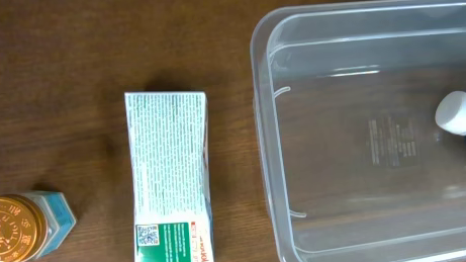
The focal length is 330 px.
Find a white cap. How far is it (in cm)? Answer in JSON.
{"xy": [460, 115], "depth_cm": 24.4}
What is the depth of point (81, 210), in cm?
22.9
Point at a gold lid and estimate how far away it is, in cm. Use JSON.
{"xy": [3, 229], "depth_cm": 17.6}
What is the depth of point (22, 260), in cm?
18.0
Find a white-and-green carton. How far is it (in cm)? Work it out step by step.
Pixel: (165, 114)
Edge pixels: (133, 186), (208, 182)
Span in pixels = √((208 − 133)² + (186 − 182)²) = 75 px
Real span ≈ 4.6 cm
Distance = focal length × real span / span in pixels = 330 × 4.6 / 75 = 20.2 cm
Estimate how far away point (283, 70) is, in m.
0.25
